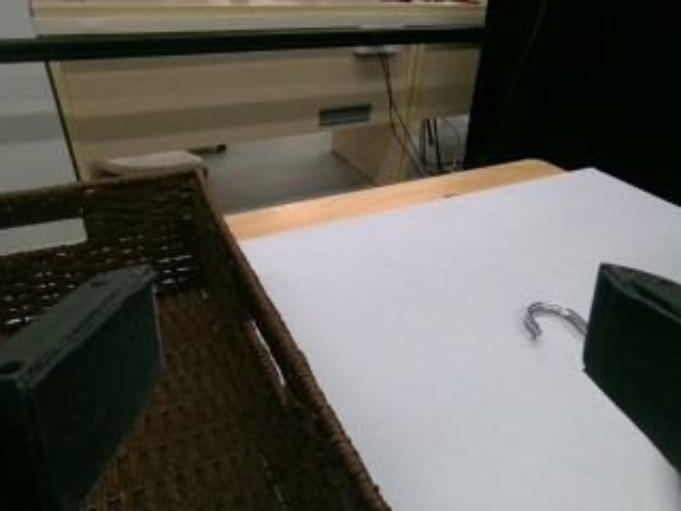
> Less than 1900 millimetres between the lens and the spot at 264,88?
Yes
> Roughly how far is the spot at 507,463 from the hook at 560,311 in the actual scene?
18.1 centimetres
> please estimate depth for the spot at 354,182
203.5 centimetres
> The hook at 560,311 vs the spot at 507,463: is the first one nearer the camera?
No
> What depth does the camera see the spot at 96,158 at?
134.5 centimetres
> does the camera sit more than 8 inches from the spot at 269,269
Yes
